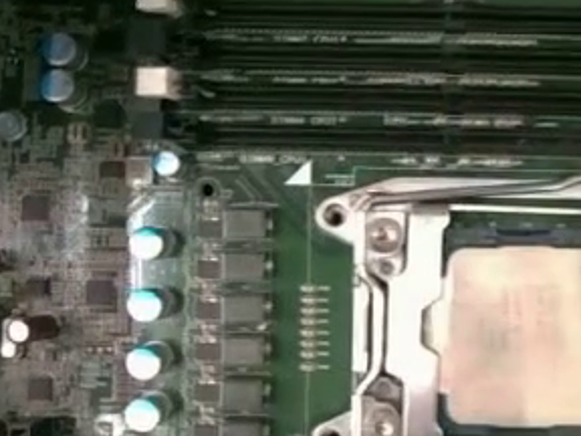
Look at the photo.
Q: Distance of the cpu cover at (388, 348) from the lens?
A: Close to 8 inches.
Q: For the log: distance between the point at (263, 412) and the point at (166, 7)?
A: Looks like 4 inches.
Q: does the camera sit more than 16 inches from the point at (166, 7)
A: no
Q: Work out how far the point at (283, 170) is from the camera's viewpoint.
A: It's roughly 8 inches from the lens.
